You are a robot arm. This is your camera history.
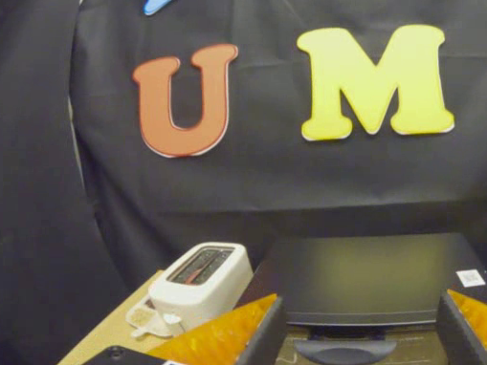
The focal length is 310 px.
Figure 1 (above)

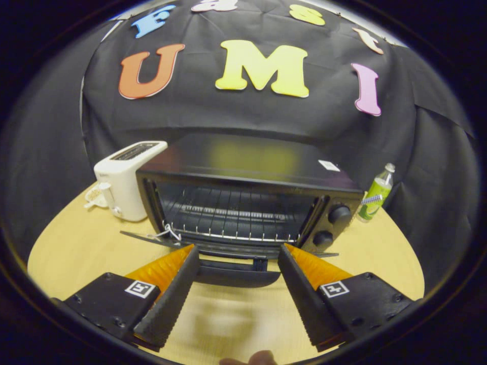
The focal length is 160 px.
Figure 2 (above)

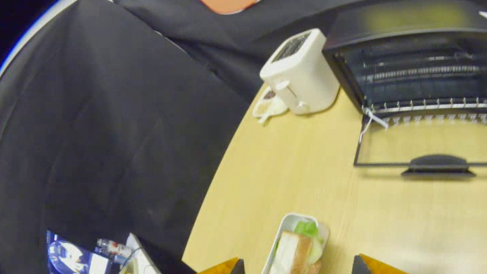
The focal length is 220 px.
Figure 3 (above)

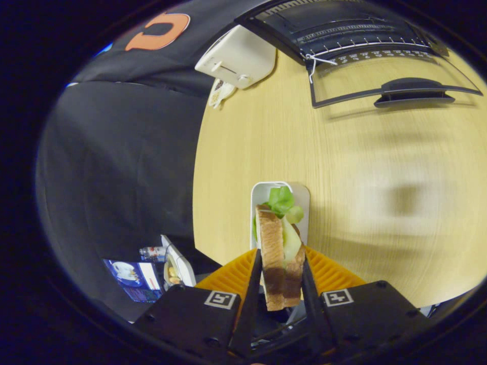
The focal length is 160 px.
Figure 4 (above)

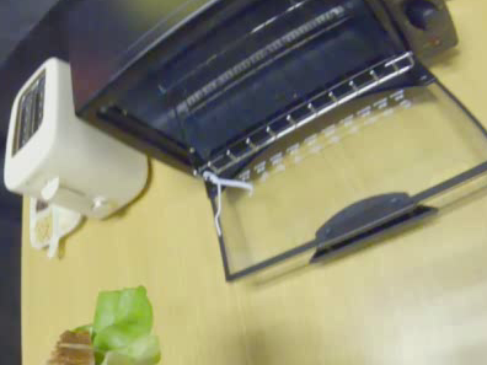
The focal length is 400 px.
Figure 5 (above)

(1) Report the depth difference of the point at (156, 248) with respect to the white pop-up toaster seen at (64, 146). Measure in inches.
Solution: Depth difference is 3.2 in.
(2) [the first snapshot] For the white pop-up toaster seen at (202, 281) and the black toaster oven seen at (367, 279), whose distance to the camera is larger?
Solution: That's the white pop-up toaster.
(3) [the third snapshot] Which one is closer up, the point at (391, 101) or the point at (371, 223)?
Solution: The point at (371, 223) is nearer the lens.
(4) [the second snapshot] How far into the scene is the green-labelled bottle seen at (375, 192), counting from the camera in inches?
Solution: Depth: 12.8 in.
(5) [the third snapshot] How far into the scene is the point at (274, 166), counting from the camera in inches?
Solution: It's about 19.1 in away.
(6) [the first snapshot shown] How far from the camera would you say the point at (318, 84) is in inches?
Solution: The depth is 24.9 in.
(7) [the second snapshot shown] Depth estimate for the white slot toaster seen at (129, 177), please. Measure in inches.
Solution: Maybe 10.3 in.
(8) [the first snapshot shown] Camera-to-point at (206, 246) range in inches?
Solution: That's 23.3 in.
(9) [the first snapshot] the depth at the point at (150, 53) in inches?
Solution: Estimated at 30.1 in.
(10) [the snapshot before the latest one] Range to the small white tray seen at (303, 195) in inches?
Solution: Roughly 7.5 in from the viewpoint.
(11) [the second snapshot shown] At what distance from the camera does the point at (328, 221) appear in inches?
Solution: That's 8.3 in.
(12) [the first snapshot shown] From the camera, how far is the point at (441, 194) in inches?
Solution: The camera is 22.0 in from the point at (441, 194).
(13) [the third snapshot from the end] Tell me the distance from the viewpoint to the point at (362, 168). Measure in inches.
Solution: 12.7 in or so.
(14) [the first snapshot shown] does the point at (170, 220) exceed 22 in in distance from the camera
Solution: Yes
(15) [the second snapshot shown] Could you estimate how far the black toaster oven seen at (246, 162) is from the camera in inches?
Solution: Roughly 9.0 in.
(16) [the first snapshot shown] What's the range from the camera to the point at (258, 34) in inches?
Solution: It's 25.9 in away.
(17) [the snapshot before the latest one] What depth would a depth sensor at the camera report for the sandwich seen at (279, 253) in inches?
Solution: The camera is 4.1 in from the sandwich seen at (279, 253).
